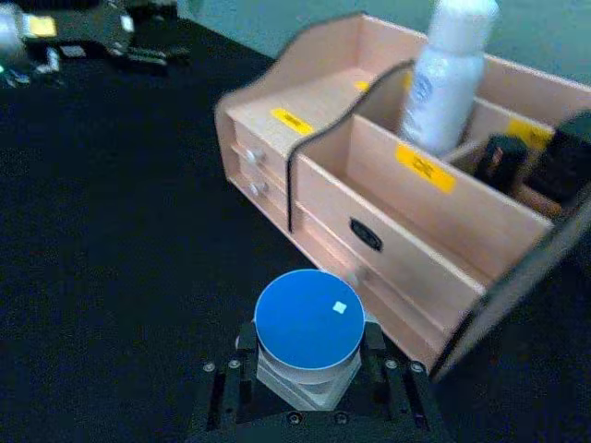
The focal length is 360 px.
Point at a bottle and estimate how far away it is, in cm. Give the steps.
Pixel: (450, 64)
Edge pixels: (418, 61), (479, 83)
Apparent size = sqrt((479 - 418)**2 + (83 - 61)**2) = 65 px
Actual size ~ 4.1 cm
Depth = focal length * actual size / apparent size = 360 * 4.1 / 65 = 22.7 cm
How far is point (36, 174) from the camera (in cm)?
41.0
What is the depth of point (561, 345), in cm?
25.8
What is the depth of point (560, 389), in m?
0.237
